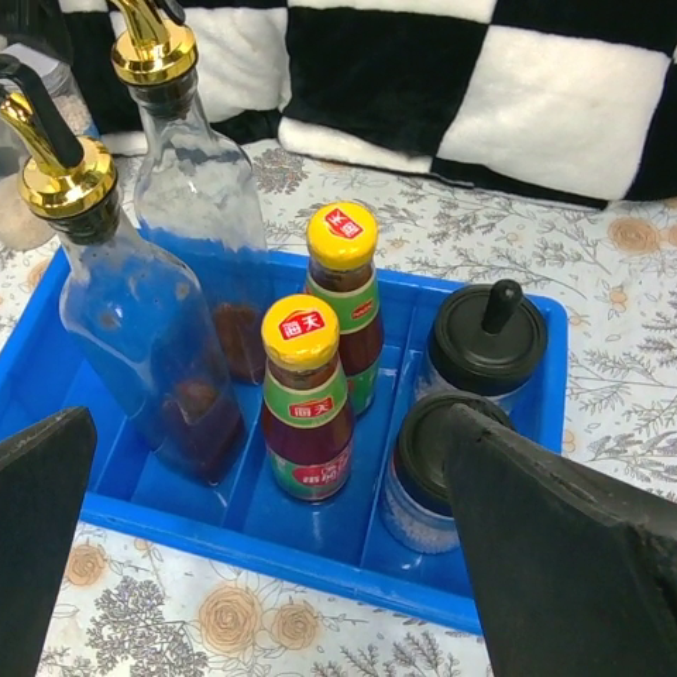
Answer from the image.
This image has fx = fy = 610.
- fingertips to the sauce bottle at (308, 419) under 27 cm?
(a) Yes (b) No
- a
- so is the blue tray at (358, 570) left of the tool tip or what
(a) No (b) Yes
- a
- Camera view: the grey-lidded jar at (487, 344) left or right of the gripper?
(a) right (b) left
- a
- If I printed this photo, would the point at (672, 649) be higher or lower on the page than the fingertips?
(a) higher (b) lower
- b
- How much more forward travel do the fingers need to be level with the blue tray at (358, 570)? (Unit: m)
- 0.030 m
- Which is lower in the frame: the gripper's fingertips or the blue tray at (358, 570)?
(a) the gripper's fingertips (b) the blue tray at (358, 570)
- b
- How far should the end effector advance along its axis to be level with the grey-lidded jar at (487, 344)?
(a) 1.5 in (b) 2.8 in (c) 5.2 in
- c
